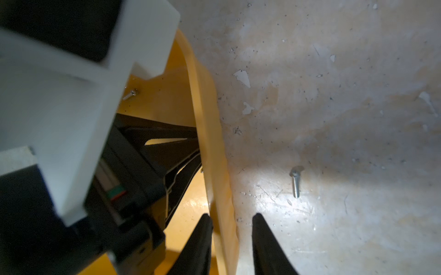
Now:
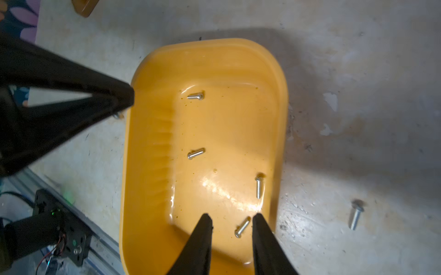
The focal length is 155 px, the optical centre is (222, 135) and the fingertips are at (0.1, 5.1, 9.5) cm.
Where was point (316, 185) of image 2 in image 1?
[255, 165]
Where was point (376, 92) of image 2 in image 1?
[278, 56]
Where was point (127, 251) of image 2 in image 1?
out of view
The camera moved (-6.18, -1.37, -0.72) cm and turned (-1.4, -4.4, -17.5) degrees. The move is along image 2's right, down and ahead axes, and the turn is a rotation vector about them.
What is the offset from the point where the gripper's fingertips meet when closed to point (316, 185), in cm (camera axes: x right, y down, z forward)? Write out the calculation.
In image 1: (255, 165)
Lens distortion: small
With the camera's turn undone = (255, 165) rotated by (1.4, 4.4, 17.5) degrees = (257, 172)
Shift in x = 257 - 316 = -59 px
Pixels from centre = 257 - 222 = 35 px
Depth = (focal length · move right - pixels from centre · move ahead) / shift = (155 · (-6.18) - 35 · (-0.72)) / (-59) = (-957.9 - (-25.2)) / (-59) = -932.7 / (-59) = 15.8 cm
Right of the camera ≈ 9.6 cm
Down from the camera ≈ 4.7 cm
Offset = (right, down, depth) - fingertips = (9.6, 4.7, 15.8) - (0.1, 5.1, 9.5) = (9.5, -0.4, 6.3) cm
Would closing now pinch that exact spot? no
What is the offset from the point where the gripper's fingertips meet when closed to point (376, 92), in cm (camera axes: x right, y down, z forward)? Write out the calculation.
In image 1: (278, 56)
Lens distortion: small
With the camera's turn undone = (278, 56) rotated by (1.4, 4.4, 17.5) degrees = (316, 72)
Shift in x = 316 - 376 = -60 px
Pixels from centre = 316 - 222 = 94 px
Depth = (focal length · move right - pixels from centre · move ahead) / shift = (155 · (-6.18) - 94 · (-0.72)) / (-60) = (-957.9 - (-67.68)) / (-60) = -890.22 / (-60) = 14.8 cm
Right of the camera ≈ 14.8 cm
Down from the camera ≈ -3.8 cm
Offset = (right, down, depth) - fingertips = (14.8, -3.8, 14.8) - (0.1, 5.1, 9.5) = (14.7, -8.9, 5.3) cm
Would closing now pinch that exact spot? no
